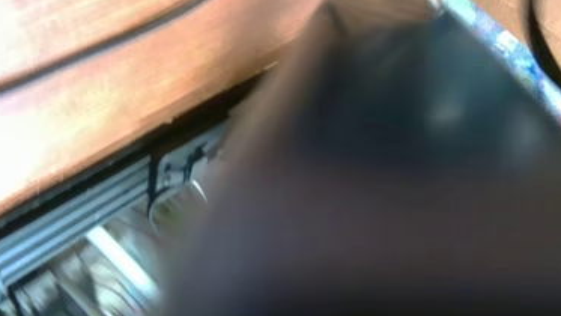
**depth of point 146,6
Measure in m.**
approx. 0.306 m

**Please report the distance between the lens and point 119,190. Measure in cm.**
approx. 39.5 cm

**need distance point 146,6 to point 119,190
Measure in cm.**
approx. 15.3 cm

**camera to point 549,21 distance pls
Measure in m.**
approx. 0.742 m

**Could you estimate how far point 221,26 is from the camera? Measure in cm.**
approx. 38.0 cm

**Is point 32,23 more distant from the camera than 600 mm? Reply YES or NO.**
NO

